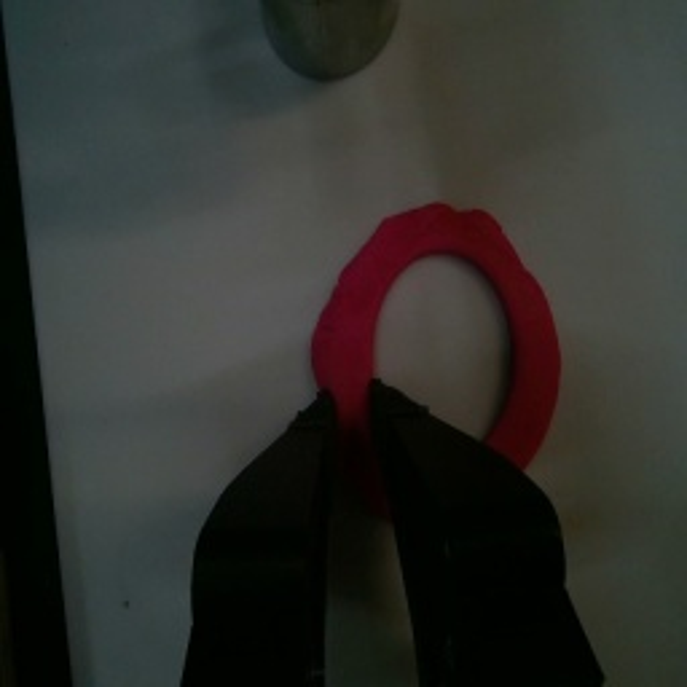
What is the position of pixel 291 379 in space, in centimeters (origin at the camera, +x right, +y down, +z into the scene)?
(-2.1, 0.9, 15.9)

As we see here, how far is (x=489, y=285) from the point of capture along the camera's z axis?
160mm

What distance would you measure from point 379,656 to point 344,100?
157 mm

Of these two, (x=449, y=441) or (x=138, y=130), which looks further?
(x=138, y=130)

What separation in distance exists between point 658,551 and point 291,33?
19.5 cm

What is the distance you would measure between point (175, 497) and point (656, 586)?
0.582 ft

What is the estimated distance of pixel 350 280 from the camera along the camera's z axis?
0.504ft

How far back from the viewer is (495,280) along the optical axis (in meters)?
0.155

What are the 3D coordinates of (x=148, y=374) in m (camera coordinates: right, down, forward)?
(-0.076, 0.007, 0.160)

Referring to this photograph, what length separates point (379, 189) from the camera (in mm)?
164

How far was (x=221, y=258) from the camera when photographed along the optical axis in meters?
0.163

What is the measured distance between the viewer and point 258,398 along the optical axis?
6.26 inches

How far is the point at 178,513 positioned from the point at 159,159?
10.5cm

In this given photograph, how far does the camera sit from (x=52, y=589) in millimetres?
154

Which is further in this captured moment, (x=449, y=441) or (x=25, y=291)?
(x=25, y=291)

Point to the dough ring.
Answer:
(524, 352)

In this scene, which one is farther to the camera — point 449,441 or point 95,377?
point 95,377

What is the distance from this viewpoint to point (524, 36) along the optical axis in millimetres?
167
